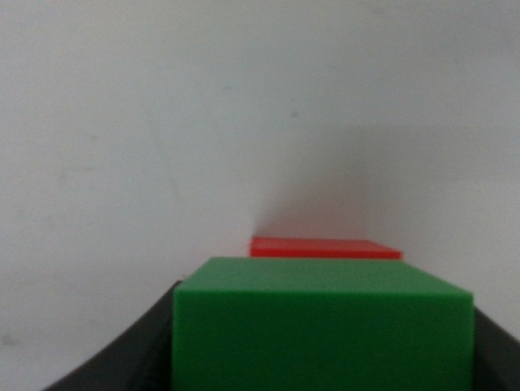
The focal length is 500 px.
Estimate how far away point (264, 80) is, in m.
0.206
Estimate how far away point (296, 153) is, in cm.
20.6
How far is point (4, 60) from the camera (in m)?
0.200
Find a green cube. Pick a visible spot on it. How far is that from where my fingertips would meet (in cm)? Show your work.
Where the fingertips would meet: at (302, 329), depth ≈ 11.9 cm
Green cube: at (292, 324), depth ≈ 8.5 cm
Forward = object depth - fingertip depth = 8.5 - 11.9 = -3.4 cm
Right of the fingertips ≈ -0.4 cm
Down from the fingertips ≈ -1.0 cm
Distance = sqrt(forward^2 + right^2 + down^2) = sqrt((-3.4)^2 + (-0.4)^2 + (-1.0)^2) = 3.6 cm
